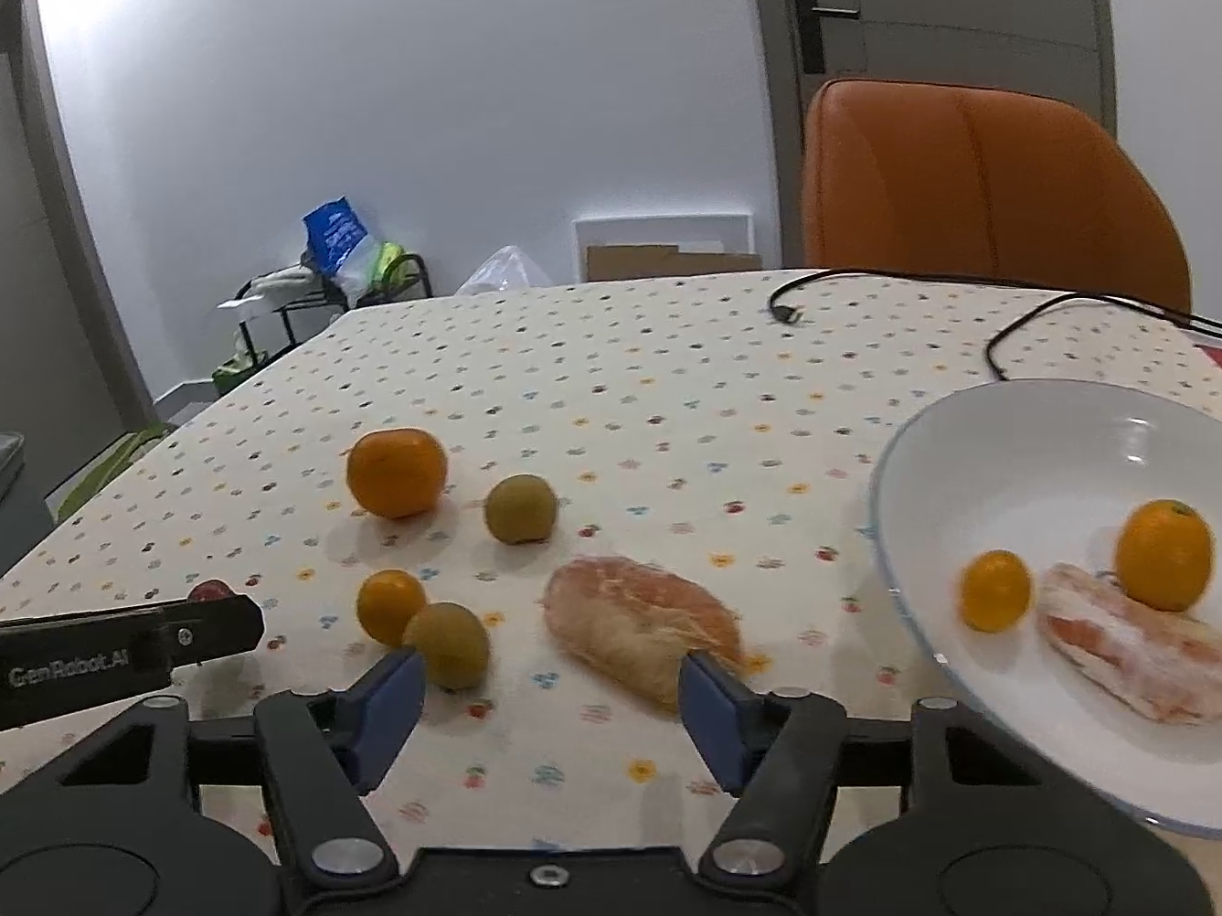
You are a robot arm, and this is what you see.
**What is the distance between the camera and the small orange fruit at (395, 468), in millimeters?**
Looks like 273 mm.

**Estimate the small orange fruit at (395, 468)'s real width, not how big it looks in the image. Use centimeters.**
It measures about 4.3 cm.

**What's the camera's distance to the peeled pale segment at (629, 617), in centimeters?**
Approximately 19.7 cm.

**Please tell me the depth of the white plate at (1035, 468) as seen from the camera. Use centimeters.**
21.2 cm.

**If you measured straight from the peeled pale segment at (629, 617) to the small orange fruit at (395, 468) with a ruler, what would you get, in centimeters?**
It comes to 12.4 cm.

